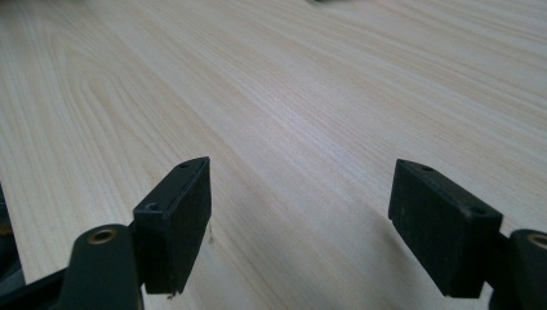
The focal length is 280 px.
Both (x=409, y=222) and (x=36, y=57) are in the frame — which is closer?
(x=409, y=222)

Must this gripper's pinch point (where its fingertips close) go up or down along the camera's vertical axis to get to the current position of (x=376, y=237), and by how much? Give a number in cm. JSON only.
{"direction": "down", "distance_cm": 2.5}

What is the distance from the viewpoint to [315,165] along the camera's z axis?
5.12 inches

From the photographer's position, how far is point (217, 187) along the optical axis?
0.13 m

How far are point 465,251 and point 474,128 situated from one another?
0.294 feet

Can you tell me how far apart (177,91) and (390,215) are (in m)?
0.14

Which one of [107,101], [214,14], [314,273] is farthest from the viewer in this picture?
[214,14]

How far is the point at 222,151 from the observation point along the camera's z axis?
0.470 feet

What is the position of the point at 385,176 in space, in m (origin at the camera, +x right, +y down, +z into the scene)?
(0.049, 0.009, 0.122)

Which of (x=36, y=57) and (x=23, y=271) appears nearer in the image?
(x=23, y=271)

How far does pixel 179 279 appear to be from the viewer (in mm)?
68

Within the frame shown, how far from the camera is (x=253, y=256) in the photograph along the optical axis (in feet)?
0.37

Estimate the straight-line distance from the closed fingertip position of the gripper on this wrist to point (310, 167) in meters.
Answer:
0.02

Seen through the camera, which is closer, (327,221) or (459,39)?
(327,221)

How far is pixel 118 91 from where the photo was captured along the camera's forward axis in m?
0.18

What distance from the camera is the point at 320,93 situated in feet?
0.51

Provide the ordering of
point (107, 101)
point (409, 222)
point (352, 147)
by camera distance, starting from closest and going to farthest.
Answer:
point (409, 222), point (352, 147), point (107, 101)

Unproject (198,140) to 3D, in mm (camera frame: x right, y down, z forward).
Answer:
(-40, -8, 150)

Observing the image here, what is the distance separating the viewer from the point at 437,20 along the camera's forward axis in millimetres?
172

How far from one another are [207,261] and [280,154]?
0.06m

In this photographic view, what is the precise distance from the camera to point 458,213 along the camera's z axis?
6.2 centimetres

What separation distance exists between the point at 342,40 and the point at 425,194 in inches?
5.15

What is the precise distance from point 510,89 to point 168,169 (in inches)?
6.82

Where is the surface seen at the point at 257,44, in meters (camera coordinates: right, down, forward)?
(-0.011, -0.074, 0.188)

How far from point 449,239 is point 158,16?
0.25 meters

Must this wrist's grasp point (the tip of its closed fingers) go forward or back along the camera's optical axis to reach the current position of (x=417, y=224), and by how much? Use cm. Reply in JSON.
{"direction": "back", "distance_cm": 3.5}

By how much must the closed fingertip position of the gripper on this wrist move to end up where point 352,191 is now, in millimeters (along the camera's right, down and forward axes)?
(25, 9, 8)
